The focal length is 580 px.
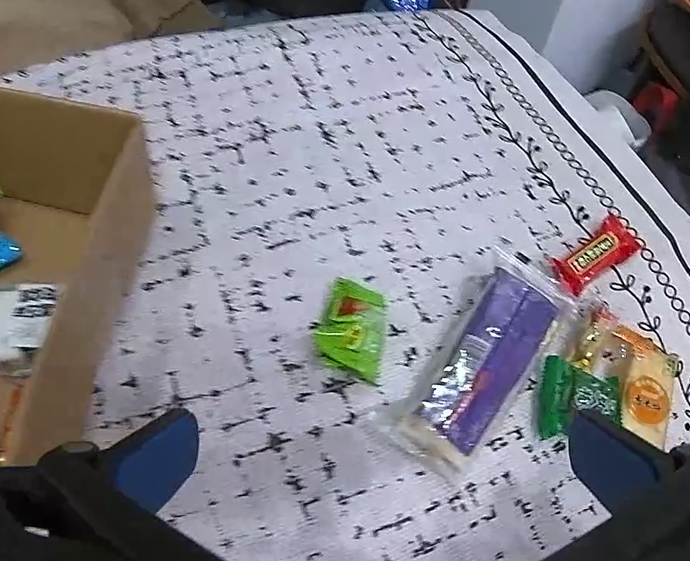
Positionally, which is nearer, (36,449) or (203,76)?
(36,449)

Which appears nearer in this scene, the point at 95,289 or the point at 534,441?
the point at 95,289

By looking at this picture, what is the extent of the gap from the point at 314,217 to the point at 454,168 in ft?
0.389

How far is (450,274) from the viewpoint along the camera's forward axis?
0.361 m

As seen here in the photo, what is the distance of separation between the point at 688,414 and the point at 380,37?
401 mm

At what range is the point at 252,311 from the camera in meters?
0.335

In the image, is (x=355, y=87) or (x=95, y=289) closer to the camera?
(x=95, y=289)

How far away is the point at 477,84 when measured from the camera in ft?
1.544

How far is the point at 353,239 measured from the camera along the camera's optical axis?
14.43 inches

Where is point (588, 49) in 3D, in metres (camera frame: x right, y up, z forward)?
(0.415, 0.399, 0.877)

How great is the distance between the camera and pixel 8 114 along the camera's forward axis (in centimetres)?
28.9

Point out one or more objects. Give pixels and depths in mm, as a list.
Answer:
- orange cracker pack (643, 383): 306 mm
- patterned cloth (314, 132): 421 mm
- purple bar (480, 360): 290 mm
- lime green packet (354, 329): 300 mm
- red candy (594, 256): 360 mm
- cardboard box (124, 194): 280 mm

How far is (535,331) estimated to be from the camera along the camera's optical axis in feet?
0.999

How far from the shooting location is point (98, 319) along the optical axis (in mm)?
278

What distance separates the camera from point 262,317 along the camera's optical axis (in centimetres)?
33.3

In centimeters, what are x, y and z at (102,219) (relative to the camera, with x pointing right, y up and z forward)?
(-11.5, 2.8, 25.5)

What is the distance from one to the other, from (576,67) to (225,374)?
0.865 metres

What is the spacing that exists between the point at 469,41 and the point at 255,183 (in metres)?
0.266
